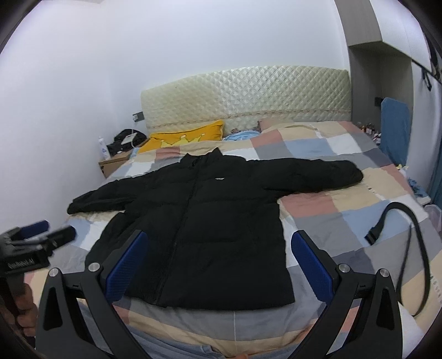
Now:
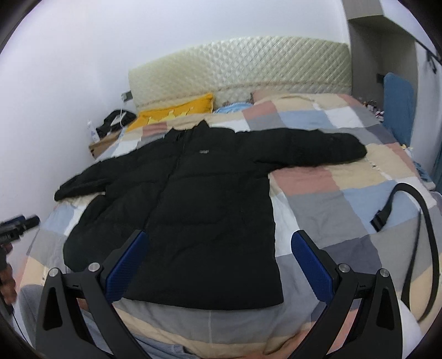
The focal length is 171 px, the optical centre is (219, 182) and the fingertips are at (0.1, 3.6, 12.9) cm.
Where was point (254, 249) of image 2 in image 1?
[270, 261]
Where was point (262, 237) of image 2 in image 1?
[275, 252]
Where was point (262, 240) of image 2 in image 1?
[275, 255]
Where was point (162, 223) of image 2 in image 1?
[189, 241]
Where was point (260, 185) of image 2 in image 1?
[271, 210]
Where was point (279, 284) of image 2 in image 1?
[291, 288]
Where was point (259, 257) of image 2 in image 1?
[273, 267]
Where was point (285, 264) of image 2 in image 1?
[295, 273]
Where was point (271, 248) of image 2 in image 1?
[283, 260]
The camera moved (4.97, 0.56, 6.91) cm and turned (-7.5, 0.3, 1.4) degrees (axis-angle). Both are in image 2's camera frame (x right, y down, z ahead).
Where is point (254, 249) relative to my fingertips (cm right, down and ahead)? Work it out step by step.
In image 1: (270, 261)
Lens distortion: too large to triangulate
Estimated depth: about 25.4 cm
Right of the camera: about 5.6 cm
Down from the camera: about 10.8 cm
Offset = (right, down, depth) - fingertips = (5.6, 10.8, 25.4) - (0.1, 3.6, 12.9) = (5.5, 7.2, 12.5) cm
Between the fingers? no
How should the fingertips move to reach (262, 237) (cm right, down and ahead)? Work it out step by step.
In image 1: (275, 252)
Lens distortion: too large to triangulate
Estimated depth: about 27.2 cm
Right of the camera: about 7.2 cm
Down from the camera: about 9.4 cm
Offset = (right, down, depth) - fingertips = (7.2, 9.4, 27.2) - (0.1, 3.6, 12.9) = (7.1, 5.8, 14.3) cm
Between the fingers? no
